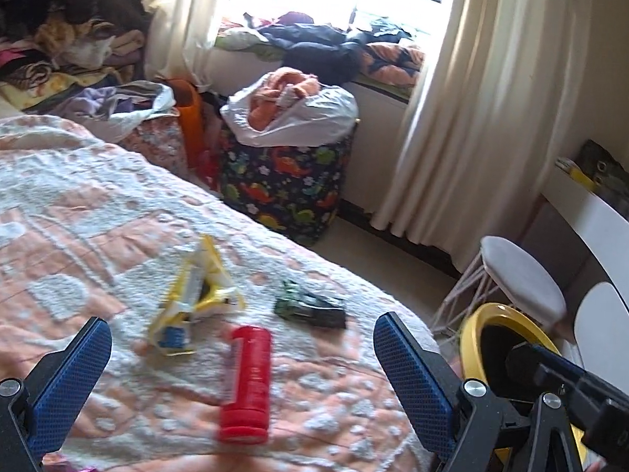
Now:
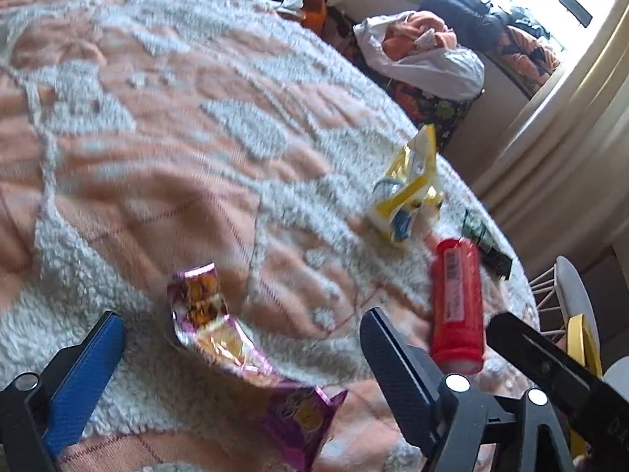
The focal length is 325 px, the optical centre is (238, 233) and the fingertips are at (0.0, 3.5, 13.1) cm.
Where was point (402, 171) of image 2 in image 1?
[180, 290]
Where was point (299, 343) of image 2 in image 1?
[90, 441]
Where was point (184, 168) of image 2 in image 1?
[9, 345]
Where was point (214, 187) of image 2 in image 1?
[25, 354]
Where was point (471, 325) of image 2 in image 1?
[245, 405]
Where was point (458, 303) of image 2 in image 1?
[233, 388]
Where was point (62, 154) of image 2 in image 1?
out of view
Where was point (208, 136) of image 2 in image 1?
[28, 313]
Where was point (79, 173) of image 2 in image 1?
out of view
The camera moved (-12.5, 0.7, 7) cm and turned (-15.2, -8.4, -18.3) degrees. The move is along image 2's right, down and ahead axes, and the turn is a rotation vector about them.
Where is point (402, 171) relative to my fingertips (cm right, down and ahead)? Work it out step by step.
Same point in image 1: (180, 290)
Lens distortion: too large to triangulate
Depth ≈ 19.7 cm
Right of the camera ≈ 11.1 cm
Down from the camera ≈ -4.2 cm
From the fingertips = (right, down, depth) − fingertips = (11.1, -4.2, 19.7) − (0.0, 3.5, 13.1) = (11.1, -7.7, 6.6) cm
Is that point where the fingertips would close? no
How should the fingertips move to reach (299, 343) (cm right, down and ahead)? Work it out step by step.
Same point in image 1: (90, 441)
Lens distortion: too large to triangulate
Depth ≈ 12.8 cm
Right of the camera ≈ 2.6 cm
Down from the camera ≈ 4.6 cm
From the fingertips = (right, down, depth) − fingertips = (2.6, 4.6, 12.8) − (0.0, 3.5, 13.1) = (2.6, 1.1, -0.3) cm
Is that point where the fingertips would close? maybe
